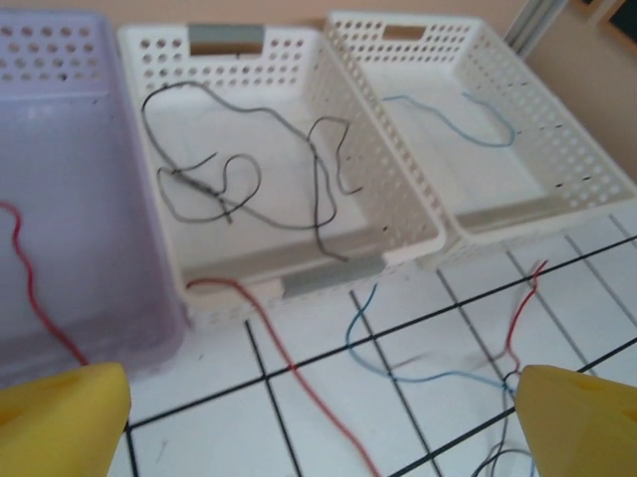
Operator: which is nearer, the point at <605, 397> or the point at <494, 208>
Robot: the point at <605, 397>
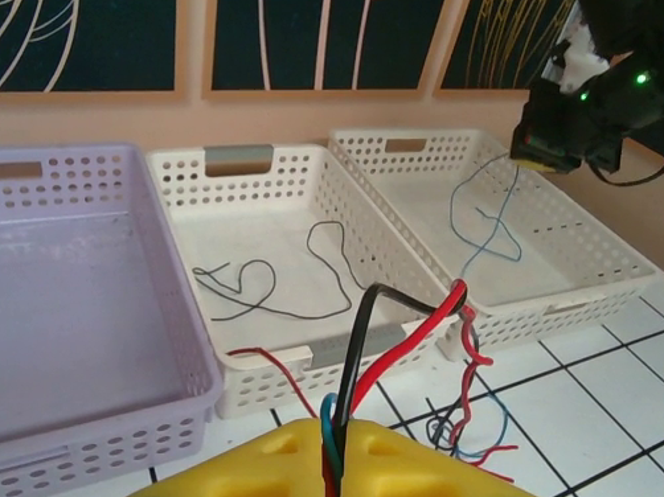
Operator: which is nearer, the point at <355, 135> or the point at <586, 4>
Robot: the point at <586, 4>
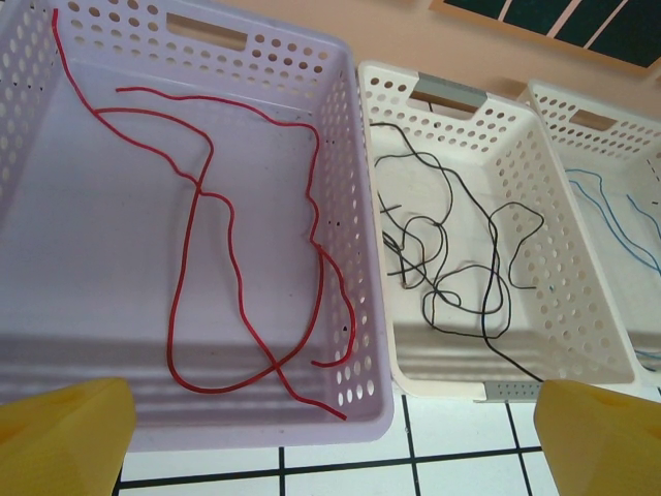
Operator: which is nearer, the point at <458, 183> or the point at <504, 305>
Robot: the point at <504, 305>
